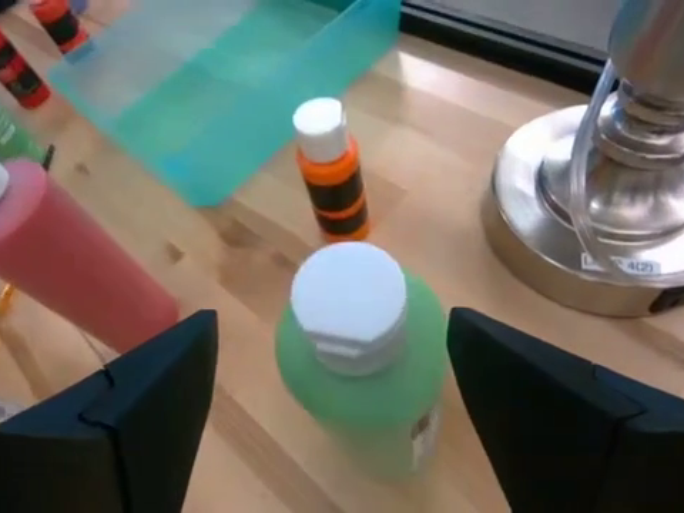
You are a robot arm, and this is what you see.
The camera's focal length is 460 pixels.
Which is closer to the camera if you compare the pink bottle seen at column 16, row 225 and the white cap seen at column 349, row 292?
It looks like the white cap is nearer.
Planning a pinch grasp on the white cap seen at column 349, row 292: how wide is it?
Maybe 26 mm.
